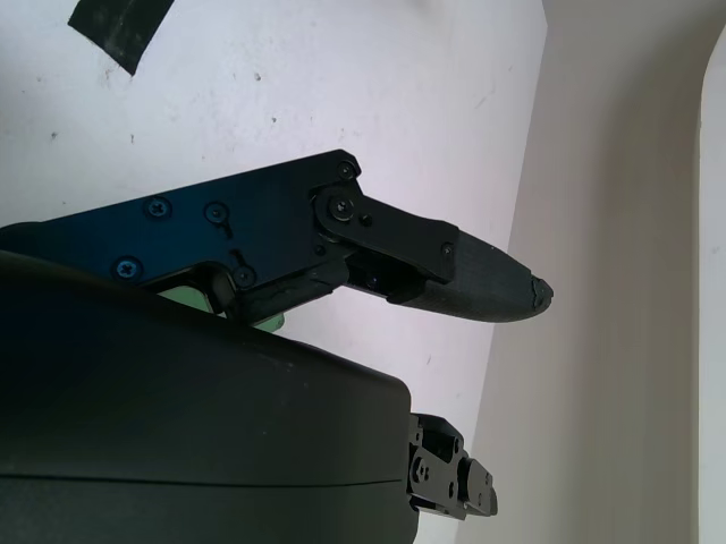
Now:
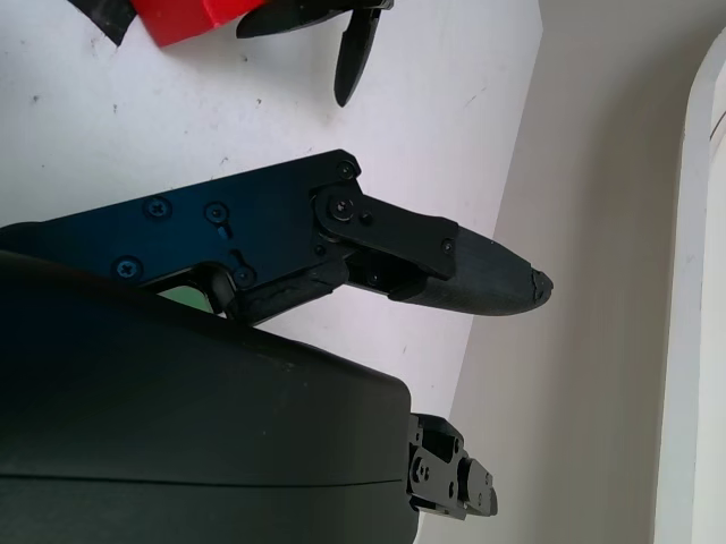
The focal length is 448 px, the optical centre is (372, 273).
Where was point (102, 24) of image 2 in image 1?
[116, 55]
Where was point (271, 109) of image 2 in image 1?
[286, 127]
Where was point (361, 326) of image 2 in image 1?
[384, 341]
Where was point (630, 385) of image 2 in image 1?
[659, 385]
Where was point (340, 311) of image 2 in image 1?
[363, 326]
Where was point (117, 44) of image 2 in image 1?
[131, 74]
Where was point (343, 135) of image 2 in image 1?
[356, 146]
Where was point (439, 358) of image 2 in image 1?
[462, 366]
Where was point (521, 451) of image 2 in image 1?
[550, 457]
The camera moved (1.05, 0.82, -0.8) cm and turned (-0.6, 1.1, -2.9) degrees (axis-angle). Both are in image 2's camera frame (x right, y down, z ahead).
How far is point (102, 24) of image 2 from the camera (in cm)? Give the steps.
Match in image 1: (116, 55)
Lens distortion: small
Corrected for the turn = (116, 55) rotated by (0.6, -1.1, 2.9) degrees = (115, 34)
Disparity in x = 115 - 102 = 13 px
Pixels from centre = 115 - 372 = -257 px
Depth = (focal length · move right - pixels from centre · move ahead) / disparity = (448 · 1.05 - (-257) · (-0.8)) / 13 = (470.4 - 205.6) / 13 = 264.8 / 13 = 20.4 cm
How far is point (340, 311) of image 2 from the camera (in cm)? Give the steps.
Match in image 1: (363, 326)
Lens distortion: small
Corrected for the turn = (363, 326) rotated by (0.6, -1.1, 2.9) degrees = (352, 321)
Disparity in x = 352 - 340 = 12 px
Pixels from centre = 352 - 372 = -20 px
Depth = (focal length · move right - pixels from centre · move ahead) / disparity = (448 · 1.05 - (-20) · (-0.8)) / 12 = (470.4 - 16) / 12 = 454.4 / 12 = 37.9 cm
